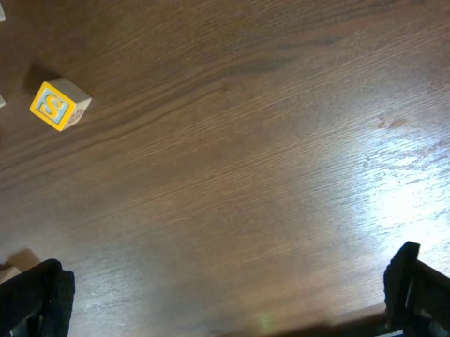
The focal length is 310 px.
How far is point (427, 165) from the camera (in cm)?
28.2
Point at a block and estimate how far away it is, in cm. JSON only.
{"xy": [61, 102], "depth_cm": 24.8}
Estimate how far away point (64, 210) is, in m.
0.325
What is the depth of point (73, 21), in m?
0.253
